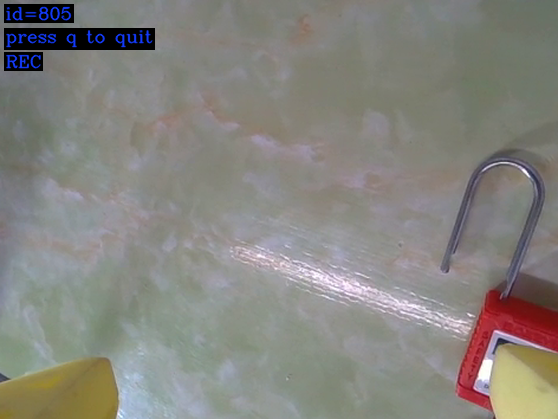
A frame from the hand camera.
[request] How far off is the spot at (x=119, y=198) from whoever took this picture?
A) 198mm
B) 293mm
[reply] B
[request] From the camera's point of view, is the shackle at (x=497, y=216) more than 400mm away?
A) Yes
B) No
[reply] B
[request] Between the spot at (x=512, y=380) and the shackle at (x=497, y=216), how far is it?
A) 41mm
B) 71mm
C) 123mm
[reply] C
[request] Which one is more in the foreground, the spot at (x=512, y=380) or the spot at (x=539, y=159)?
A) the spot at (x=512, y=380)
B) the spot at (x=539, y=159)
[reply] A
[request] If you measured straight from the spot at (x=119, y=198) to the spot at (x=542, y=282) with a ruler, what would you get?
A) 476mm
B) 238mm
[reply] B
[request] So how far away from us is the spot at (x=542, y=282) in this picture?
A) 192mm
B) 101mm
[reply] A
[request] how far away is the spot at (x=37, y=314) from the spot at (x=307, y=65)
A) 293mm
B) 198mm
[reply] A
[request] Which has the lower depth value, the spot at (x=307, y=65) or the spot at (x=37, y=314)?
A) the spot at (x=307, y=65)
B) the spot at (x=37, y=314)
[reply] A
